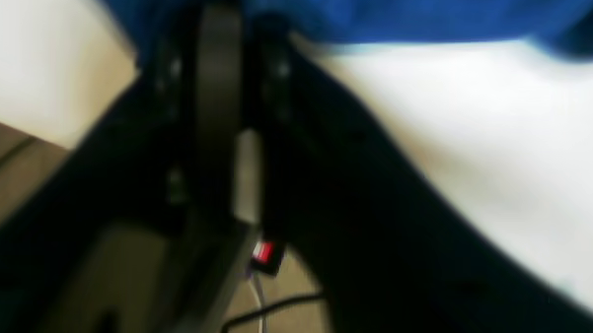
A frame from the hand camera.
Can you tell me whether the surface at (578, 16) or the surface at (64, 29) is closer to the camera?
surface at (578, 16)

Can you tell me whether the surface at (218, 157) or the surface at (57, 0) is closer to the camera?
surface at (218, 157)

Let me know the depth of the surface at (463, 102). Answer in mm.
146

Find the distance between the surface at (121, 56) and the camera. Answer in mm.
154

